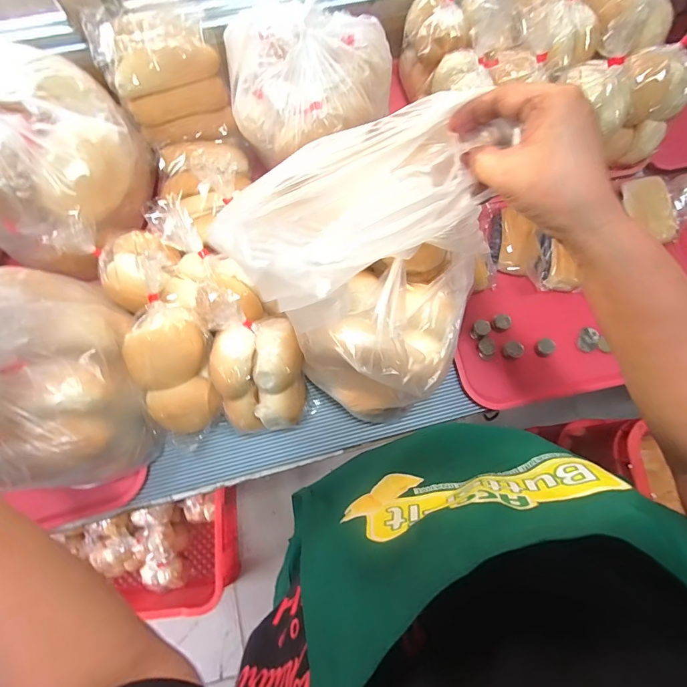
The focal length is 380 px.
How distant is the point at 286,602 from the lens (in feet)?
0.823

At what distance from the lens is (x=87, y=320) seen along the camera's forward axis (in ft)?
1.284

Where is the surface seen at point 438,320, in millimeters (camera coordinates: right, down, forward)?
(95, -23, 378)

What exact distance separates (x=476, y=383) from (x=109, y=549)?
1.071 m

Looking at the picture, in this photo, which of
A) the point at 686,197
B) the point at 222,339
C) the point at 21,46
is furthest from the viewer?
the point at 686,197

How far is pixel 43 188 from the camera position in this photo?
0.448 metres

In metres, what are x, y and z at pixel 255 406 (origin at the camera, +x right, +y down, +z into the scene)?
(-0.107, 0.077, 0.462)

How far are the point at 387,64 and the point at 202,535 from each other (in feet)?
4.130

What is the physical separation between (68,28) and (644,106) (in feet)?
2.635

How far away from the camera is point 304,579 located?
0.826 ft

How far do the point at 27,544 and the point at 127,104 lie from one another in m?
0.550

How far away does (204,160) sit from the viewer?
55.6 cm

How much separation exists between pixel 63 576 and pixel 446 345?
1.162ft

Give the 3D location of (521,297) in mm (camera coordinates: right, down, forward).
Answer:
(268, -69, 572)

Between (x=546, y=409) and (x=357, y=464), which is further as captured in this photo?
(x=546, y=409)

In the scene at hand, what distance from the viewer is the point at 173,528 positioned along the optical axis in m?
1.074

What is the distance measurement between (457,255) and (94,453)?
421 mm

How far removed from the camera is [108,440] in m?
0.400

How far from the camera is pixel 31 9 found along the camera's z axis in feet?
2.136

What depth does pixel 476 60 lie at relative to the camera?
0.517 m

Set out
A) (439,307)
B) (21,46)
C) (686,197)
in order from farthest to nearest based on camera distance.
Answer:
(686,197)
(21,46)
(439,307)

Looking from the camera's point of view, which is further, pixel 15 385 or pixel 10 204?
pixel 10 204

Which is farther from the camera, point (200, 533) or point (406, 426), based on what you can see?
point (200, 533)
